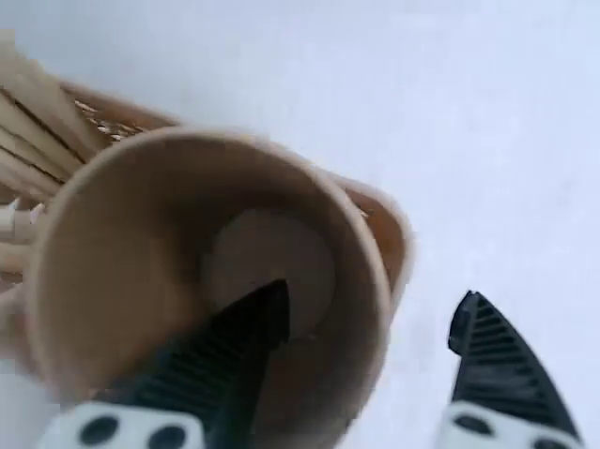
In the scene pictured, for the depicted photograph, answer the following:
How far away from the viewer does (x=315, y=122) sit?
0.26 m

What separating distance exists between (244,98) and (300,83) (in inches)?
1.36

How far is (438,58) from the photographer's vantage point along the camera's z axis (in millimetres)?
254

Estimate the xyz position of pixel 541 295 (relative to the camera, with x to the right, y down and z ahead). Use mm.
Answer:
(150, 44, 261)

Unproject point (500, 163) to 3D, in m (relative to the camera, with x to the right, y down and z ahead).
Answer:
(0.122, -0.037, 0.257)

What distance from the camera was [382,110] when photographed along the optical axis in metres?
0.26

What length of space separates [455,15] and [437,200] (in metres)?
0.11

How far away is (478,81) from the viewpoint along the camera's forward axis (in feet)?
0.83

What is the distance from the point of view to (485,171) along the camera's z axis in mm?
257

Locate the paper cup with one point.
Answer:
[141, 253]

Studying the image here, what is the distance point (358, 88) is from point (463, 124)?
0.07 m

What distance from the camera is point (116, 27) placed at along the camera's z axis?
0.25m

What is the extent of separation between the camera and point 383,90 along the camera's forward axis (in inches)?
10.03

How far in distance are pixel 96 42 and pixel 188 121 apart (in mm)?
70

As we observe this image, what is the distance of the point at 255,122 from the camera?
25.7cm
